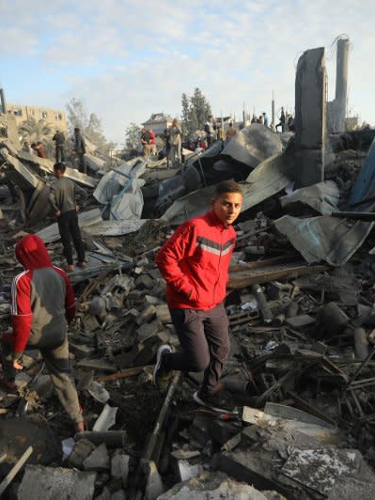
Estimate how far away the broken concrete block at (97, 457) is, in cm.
269.3
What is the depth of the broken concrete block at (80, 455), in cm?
279.3
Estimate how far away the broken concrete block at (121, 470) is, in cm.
260.7
